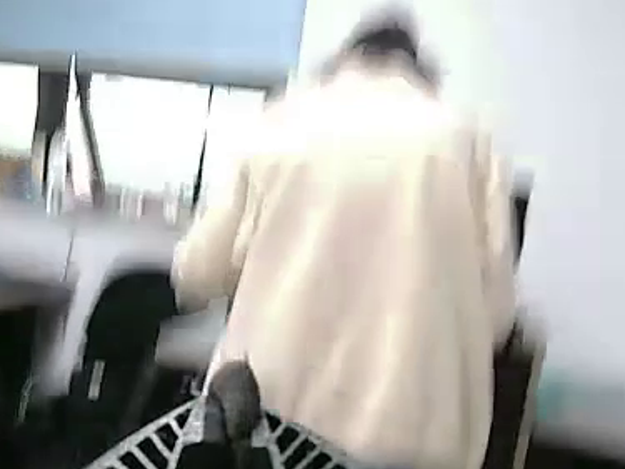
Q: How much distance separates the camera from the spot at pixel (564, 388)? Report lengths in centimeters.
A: About 203.1 centimeters.
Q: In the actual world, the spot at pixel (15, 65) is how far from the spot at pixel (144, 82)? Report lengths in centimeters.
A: 42.1 centimeters or so.
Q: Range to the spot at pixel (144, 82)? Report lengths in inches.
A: Close to 88.0 inches.
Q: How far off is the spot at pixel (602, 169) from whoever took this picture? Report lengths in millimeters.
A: Maybe 1955 millimeters.
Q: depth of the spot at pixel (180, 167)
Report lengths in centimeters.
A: The spot at pixel (180, 167) sits about 222.3 centimeters away.
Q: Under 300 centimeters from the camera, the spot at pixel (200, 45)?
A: Yes
